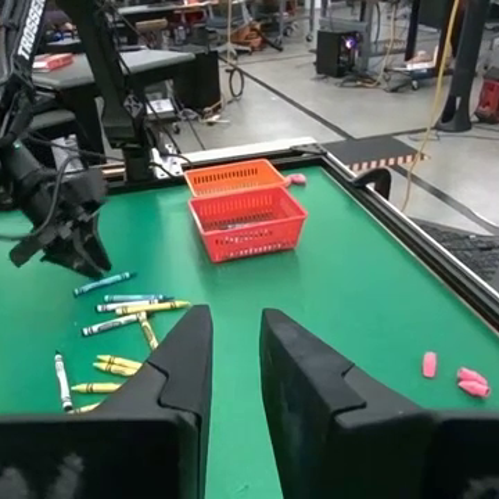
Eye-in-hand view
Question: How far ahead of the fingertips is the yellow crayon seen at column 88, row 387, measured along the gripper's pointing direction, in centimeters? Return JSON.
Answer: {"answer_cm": 28.1}

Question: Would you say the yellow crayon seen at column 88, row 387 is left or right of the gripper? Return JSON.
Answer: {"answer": "left"}

